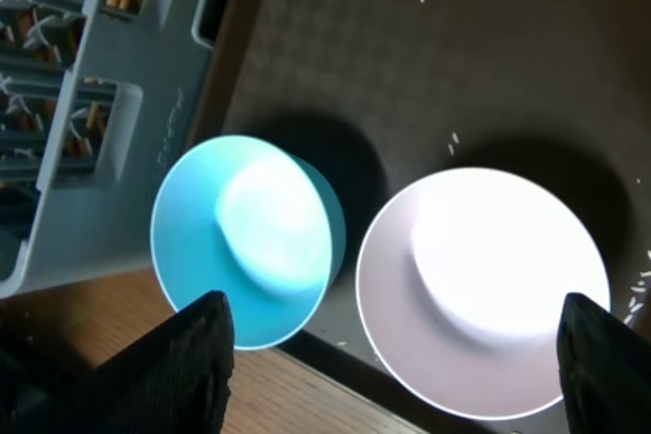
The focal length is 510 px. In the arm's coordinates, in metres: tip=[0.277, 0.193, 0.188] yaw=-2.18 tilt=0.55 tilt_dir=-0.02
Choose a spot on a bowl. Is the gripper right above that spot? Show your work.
Bowl: pixel (478, 252)
Going straight down, the gripper lands at: (501, 225)
Error right in the image ≈ -0.012 m
Error up in the image ≈ -0.016 m
Image right, in the arm's axes = (cos(yaw), sin(yaw)) = (cos(-2.18), sin(-2.18)) = (-0.572, -0.820)
Image up, in the arm's axes = (-sin(yaw), cos(yaw)) = (0.820, -0.572)
Move = error right · image right + error up · image up = -0.012 · (-0.572, -0.820) + (-0.016) · (0.820, -0.572) = (-0.006, 0.019) m
New position = tip + move = (0.277, 0.193) + (-0.006, 0.019) = (0.271, 0.212) m
Distance to move = √((-0.006)² + 0.019²) = 0.01992 m
Lined up (within 0.02 m)? 0.01992 < 0.02, so yes
